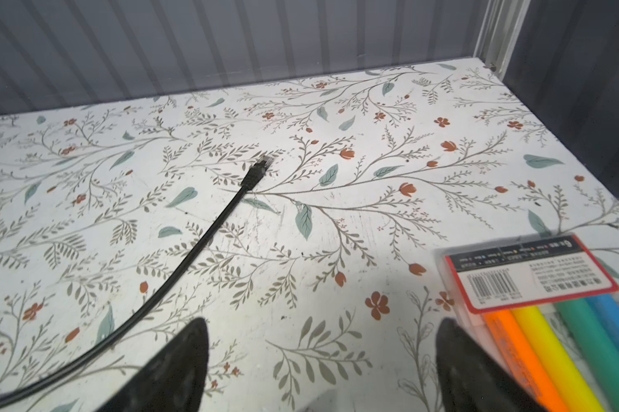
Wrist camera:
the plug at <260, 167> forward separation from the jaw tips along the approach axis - 20.1 cm
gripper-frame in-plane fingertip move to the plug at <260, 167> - Left: 6.2 cm and down: 3.6 cm
